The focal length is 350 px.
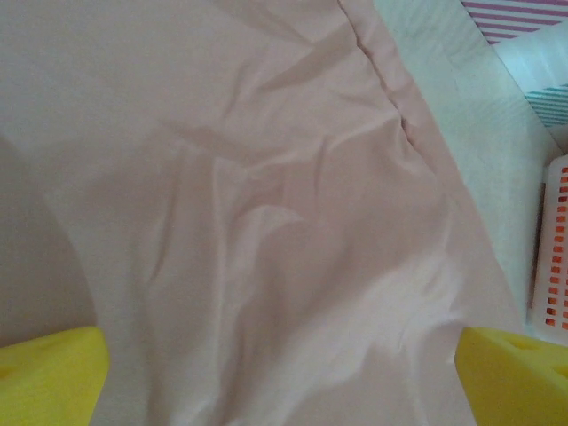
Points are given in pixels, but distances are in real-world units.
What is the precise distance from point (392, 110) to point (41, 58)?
159mm

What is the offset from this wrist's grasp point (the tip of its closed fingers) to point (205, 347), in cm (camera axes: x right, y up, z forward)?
(-2.6, -1.1, 2.8)

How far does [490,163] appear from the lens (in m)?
0.28

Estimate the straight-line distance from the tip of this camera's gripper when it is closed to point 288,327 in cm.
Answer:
5.4

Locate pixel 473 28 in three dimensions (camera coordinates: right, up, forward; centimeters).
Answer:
(14.1, 13.4, 25.0)

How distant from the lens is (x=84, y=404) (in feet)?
0.28

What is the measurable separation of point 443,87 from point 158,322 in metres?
0.22

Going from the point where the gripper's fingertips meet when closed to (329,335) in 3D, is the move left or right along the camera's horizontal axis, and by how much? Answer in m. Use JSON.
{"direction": "right", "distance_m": 0.023}

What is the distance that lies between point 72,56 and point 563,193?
439 mm

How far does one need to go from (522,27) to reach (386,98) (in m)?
0.15

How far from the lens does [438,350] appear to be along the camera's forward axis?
0.774 feet

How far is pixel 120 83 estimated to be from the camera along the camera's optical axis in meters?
0.10

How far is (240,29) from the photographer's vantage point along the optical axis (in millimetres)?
124

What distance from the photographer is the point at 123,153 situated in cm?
10.1

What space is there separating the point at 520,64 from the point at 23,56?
344 millimetres

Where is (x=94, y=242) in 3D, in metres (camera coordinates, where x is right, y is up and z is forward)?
(-0.052, -0.008, 0.097)

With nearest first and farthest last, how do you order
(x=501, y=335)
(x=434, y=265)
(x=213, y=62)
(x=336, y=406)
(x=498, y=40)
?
(x=501, y=335), (x=213, y=62), (x=336, y=406), (x=434, y=265), (x=498, y=40)

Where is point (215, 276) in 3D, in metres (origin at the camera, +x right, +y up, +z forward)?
(-0.022, -0.022, 0.122)

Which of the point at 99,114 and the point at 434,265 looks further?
the point at 434,265

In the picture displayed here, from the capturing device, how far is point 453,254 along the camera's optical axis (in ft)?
0.80

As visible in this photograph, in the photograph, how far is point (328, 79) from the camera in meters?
0.15

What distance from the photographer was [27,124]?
8.6 centimetres

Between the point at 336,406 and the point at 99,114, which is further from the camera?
the point at 336,406

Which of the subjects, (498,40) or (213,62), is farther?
(498,40)

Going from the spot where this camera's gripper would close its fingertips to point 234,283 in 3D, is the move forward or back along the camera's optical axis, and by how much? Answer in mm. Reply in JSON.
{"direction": "forward", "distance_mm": 35}

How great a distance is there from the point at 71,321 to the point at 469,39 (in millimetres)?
290

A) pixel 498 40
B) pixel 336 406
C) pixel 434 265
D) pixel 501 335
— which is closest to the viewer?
pixel 501 335
